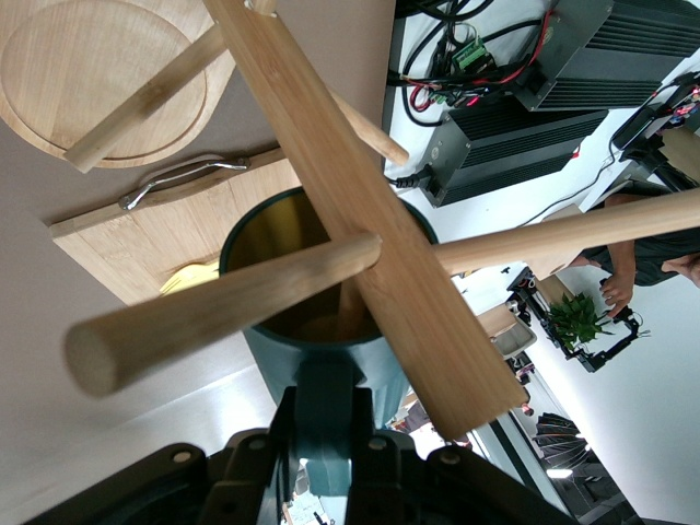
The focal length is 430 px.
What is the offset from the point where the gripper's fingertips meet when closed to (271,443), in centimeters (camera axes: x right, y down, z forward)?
(-1.3, -1.3, -4.6)

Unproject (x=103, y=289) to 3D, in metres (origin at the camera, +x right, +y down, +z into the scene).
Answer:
(-0.275, 0.024, 0.463)

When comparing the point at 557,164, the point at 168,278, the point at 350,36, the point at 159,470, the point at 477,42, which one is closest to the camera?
the point at 159,470

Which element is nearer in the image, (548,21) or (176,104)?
(176,104)

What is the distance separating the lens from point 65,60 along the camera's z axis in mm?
253

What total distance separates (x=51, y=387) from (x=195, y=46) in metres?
0.61

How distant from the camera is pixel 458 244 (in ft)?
0.39

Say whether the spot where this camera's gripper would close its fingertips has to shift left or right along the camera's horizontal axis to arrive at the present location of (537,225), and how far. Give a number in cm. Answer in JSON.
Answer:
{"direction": "right", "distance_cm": 6.0}

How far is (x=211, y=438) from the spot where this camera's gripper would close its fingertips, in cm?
132.5

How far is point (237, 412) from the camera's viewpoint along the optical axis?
1.20 meters

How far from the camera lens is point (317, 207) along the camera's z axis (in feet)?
0.42

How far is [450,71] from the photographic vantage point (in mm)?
429

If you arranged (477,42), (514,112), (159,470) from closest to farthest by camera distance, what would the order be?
(159,470), (477,42), (514,112)

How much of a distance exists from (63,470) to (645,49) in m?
1.27

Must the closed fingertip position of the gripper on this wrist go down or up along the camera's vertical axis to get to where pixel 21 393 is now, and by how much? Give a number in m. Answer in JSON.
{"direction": "down", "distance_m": 0.107}

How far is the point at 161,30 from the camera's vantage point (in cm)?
26.3

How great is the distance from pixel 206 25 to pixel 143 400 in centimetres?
72.3

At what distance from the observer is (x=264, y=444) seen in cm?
11.7

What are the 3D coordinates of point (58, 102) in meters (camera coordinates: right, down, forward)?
(-0.190, -0.106, 0.271)

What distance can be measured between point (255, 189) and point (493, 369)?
0.36m

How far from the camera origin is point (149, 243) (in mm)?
413

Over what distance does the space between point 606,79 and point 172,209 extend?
0.50 m

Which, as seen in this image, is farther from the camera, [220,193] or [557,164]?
[557,164]

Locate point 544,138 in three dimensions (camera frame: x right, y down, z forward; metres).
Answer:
(0.244, -0.165, 0.540)

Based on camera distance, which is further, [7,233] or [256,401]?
[256,401]

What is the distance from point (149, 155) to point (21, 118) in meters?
0.08

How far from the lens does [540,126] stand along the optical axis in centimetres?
51.4
